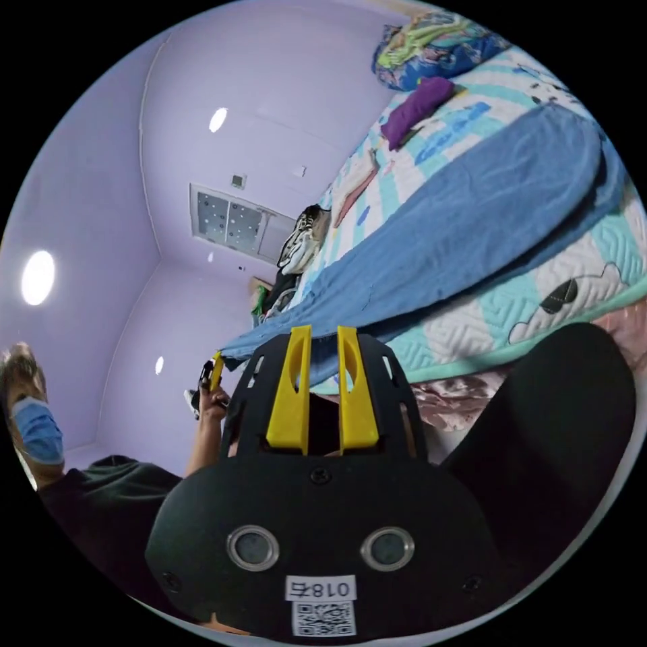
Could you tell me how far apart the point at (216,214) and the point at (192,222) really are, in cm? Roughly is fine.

Approximately 53 cm

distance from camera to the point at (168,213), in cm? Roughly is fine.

Approximately 204 cm

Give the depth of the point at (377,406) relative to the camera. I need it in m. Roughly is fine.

Approximately 0.07 m

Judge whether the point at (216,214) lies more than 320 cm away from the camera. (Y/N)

N

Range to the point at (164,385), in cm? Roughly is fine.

Approximately 254 cm

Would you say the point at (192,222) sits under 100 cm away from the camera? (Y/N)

N

